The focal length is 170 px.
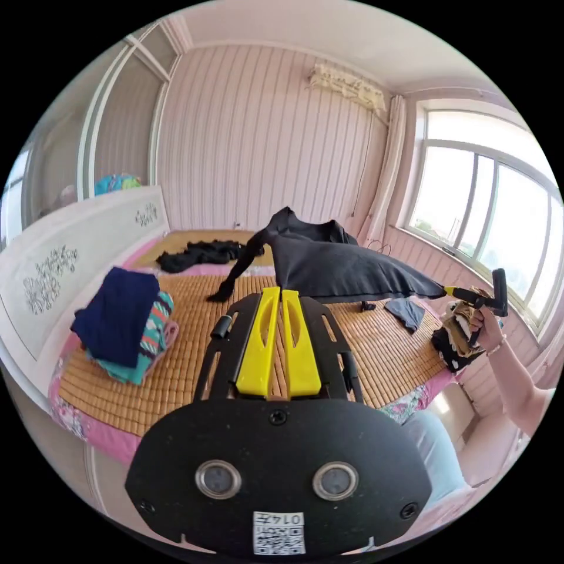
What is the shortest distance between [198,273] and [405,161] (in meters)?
2.554

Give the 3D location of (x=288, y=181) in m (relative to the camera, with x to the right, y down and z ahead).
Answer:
(0.054, -1.173, 1.609)

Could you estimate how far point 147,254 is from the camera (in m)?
1.033

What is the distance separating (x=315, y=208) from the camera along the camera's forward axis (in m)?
1.857

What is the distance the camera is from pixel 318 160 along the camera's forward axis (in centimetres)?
152.0

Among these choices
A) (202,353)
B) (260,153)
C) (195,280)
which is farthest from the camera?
(260,153)

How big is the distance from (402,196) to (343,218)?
2.782ft

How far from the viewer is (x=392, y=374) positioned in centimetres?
50.1

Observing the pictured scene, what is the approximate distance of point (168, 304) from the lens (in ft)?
1.521

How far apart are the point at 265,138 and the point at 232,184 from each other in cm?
60.8

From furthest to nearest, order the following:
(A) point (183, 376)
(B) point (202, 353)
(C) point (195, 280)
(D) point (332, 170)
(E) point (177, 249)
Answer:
(D) point (332, 170), (E) point (177, 249), (C) point (195, 280), (B) point (202, 353), (A) point (183, 376)

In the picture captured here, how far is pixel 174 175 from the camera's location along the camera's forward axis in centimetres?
126.2

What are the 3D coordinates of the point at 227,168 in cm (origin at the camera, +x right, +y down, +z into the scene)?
(-58.2, -122.4, 139.2)

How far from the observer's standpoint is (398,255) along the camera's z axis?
1774 millimetres

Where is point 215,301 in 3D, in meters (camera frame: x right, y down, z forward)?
(-0.319, 0.066, 0.728)

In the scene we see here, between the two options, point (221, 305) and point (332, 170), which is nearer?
point (221, 305)

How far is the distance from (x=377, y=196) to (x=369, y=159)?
1.676 ft

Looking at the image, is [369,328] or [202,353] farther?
[369,328]

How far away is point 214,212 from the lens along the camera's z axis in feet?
5.319

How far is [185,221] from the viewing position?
158.1 cm

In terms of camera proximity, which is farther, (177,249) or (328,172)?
(328,172)

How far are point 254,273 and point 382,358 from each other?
821 millimetres

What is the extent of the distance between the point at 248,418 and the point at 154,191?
76.58 inches
